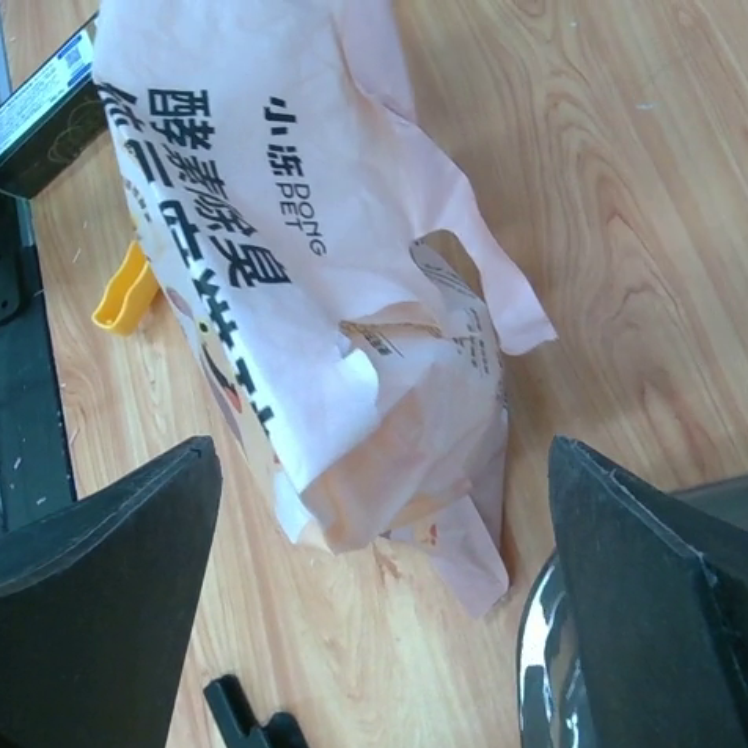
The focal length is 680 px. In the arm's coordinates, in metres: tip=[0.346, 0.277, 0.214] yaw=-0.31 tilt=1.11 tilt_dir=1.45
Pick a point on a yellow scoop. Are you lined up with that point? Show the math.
Yellow scoop: at (132, 286)
Where the gripper would land if lowered straight down: (522, 485)
Gap right in the picture ~ -0.233 m
Gap up in the picture ~ 0.126 m
Picture right, in the arm's axes = (cos(yaw), sin(yaw)) = (cos(-0.31), sin(-0.31)) = (0.952, -0.305)
Picture up, in the arm's axes = (-sin(yaw), cos(yaw)) = (0.305, 0.952)
Move = gap right * picture right + gap up * picture up = -0.233 * (0.952, -0.305) + 0.126 * (0.305, 0.952) = (-0.183, 0.191) m
New position = tip + move = (0.346, 0.277) + (-0.183, 0.191) = (0.163, 0.468) m
Distance to move = sqrt((-0.183)**2 + 0.191**2) = 0.265 m
Lined up (within 0.02 m)? 0.265 >= 0.02, so no
